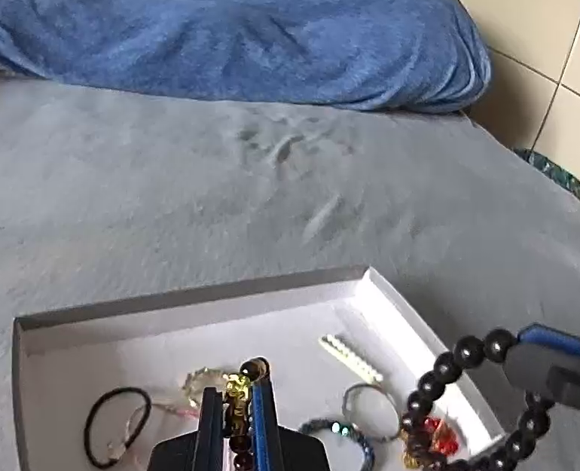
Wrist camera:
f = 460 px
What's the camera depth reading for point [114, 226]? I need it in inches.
17.0 inches
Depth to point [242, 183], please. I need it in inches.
22.0 inches
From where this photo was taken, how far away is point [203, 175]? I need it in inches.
21.7 inches
